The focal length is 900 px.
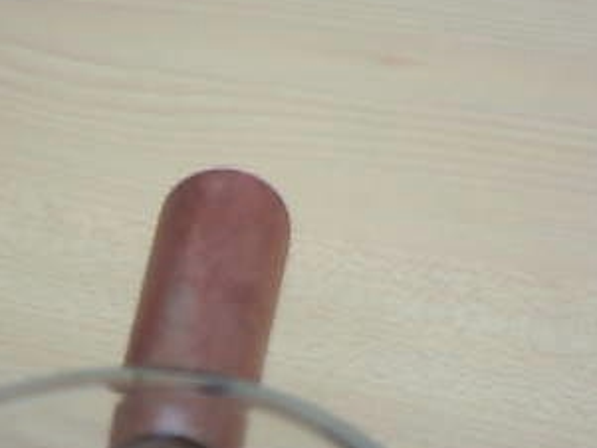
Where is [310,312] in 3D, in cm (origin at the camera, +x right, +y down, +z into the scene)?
(0.2, 1.7, 17.5)

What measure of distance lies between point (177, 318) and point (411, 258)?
0.323ft

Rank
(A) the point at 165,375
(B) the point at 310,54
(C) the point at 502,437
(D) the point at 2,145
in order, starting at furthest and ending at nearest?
(B) the point at 310,54
(D) the point at 2,145
(C) the point at 502,437
(A) the point at 165,375

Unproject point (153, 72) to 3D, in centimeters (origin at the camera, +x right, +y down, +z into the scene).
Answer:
(-4.0, -4.1, 25.0)

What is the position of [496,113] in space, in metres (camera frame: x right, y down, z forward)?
(0.052, -0.029, 0.245)

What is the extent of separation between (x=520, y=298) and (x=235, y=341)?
0.320 ft

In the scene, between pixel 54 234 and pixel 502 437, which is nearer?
pixel 502 437

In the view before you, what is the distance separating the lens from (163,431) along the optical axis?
0.289ft

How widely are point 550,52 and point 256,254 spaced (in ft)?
0.630

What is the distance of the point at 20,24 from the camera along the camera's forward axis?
268mm

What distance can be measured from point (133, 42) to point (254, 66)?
0.037 metres

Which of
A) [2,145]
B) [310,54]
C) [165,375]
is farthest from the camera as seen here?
[310,54]

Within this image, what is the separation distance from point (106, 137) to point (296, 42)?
0.076m

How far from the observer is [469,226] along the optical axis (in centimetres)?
20.2

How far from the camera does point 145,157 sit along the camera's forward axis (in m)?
0.215

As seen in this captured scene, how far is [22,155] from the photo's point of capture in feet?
0.696

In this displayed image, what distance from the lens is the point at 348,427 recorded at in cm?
15.1

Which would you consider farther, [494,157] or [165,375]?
[494,157]

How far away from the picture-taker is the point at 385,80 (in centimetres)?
25.5

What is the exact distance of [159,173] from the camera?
8.27 inches

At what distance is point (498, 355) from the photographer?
169 millimetres

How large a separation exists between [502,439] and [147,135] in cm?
11.6

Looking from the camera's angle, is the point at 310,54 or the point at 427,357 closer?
the point at 427,357
